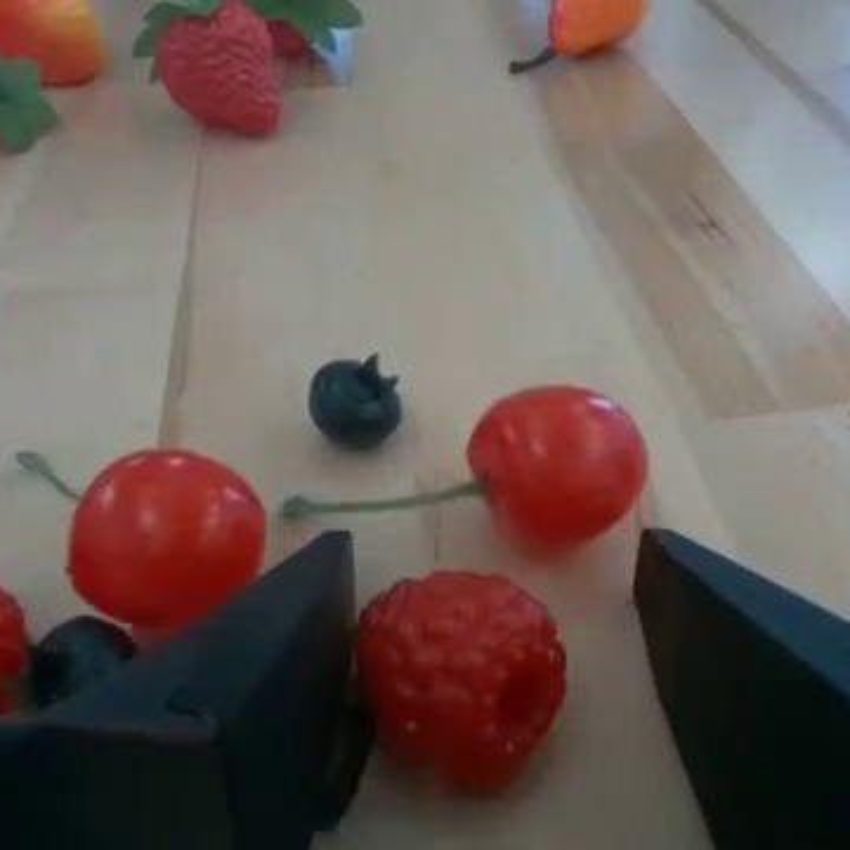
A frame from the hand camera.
how far left-right is the red raspberry at pixel (459, 645) relative to the hand
Tell me briefly.
=> Taken left-right from the claw, the red raspberry at pixel (459, 645) is located 0.3 inches left.
